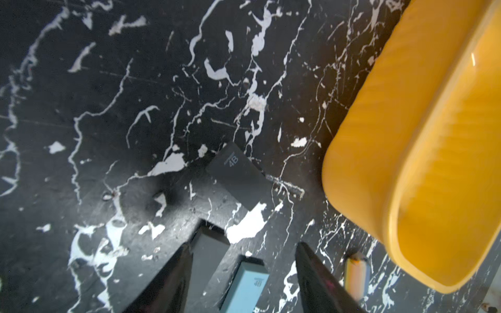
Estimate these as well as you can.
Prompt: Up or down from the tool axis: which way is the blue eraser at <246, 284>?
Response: Shift down.

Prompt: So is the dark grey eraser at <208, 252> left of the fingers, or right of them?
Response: Should be left.

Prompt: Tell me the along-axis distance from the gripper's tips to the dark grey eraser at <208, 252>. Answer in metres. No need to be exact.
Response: About 0.02 m.

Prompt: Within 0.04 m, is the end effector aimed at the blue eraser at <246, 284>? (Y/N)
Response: N

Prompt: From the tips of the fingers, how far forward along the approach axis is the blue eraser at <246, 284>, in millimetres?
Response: The blue eraser at <246, 284>: 17 mm.

